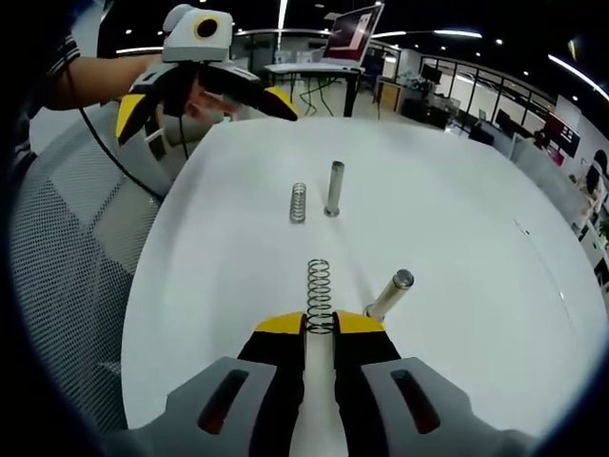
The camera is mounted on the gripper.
What's the camera depth reading for the point at 395,102?
Answer:
~159.8 inches
I wonder if the point at 363,251 is further away from the camera than the point at 223,177.
Answer:
nope
The point at 402,283 nearer to the lens than the point at 253,165?
Answer:
yep
What's the depth to the point at 381,62?
Answer:
~156.3 inches
Is the point at 221,108 nearer than 4 inches to the camera or not?
Answer:
nope
